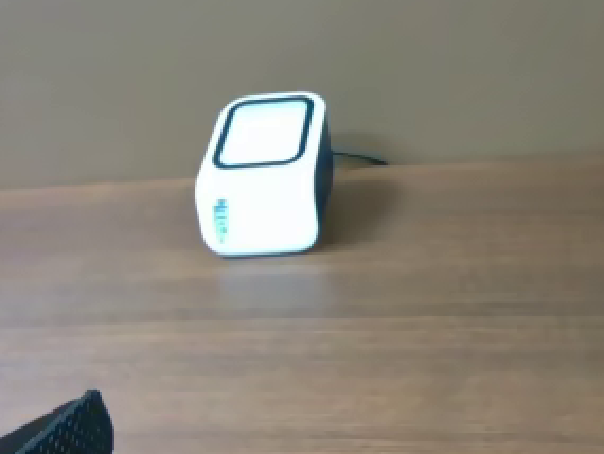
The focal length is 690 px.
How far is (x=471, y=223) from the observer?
523 mm

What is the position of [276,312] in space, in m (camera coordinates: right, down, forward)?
(-0.014, 0.056, 0.471)

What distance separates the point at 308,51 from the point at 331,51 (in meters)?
0.021

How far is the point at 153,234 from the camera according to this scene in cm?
61.0

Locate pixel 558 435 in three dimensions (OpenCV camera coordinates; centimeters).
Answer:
(12.5, 10.3, 32.5)

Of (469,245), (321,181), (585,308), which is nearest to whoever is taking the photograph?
(585,308)

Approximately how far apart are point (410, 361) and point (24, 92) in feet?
1.622

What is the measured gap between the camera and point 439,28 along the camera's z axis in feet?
1.875

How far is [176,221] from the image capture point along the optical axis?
628mm

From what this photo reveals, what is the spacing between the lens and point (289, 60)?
62.3cm

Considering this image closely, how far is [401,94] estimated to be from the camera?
611 millimetres

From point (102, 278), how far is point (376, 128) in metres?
0.261

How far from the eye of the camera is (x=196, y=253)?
0.569 m

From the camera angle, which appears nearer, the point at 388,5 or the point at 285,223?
the point at 285,223

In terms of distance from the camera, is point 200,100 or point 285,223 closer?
point 285,223

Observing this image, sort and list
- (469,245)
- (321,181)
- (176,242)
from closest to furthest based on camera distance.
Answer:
(469,245), (321,181), (176,242)

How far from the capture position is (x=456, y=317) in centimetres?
42.6

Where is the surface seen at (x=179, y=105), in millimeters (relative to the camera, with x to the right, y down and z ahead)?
(-112, -115, 675)

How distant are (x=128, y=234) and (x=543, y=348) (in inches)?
14.69

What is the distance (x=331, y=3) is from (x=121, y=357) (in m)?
0.327

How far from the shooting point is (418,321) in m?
0.430

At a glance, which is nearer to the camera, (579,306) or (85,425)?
(85,425)

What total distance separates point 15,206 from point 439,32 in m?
0.435
